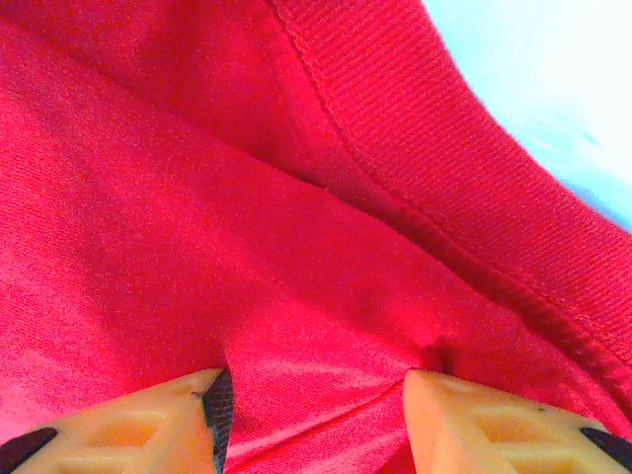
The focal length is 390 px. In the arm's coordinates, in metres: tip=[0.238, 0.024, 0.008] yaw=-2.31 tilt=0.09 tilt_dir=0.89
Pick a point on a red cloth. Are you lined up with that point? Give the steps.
Red cloth: pixel (273, 192)
Going straight down, the gripper lands at: (318, 388)
Offset right in the picture ≈ -0.010 m
Offset up in the picture ≈ 0.046 m
Picture right, in the arm's axes = (cos(yaw), sin(yaw)) = (cos(-2.31), sin(-2.31)) = (-0.674, -0.739)
Picture up, in the arm's axes = (-sin(yaw), cos(yaw)) = (0.739, -0.674)
Move = offset right · picture right + offset up · picture up = -0.010 · (-0.674, -0.739) + 0.046 · (0.739, -0.674) = (0.041, -0.024) m
Goal = tip + move = (0.238, 0.024) + (0.041, -0.024) = (0.279, 0.000) m
Length of the move = √(0.041² + (-0.024)²) = 0.048 m
Lined up (within 0.02 m)? 0.048 ≥ 0.02, so no
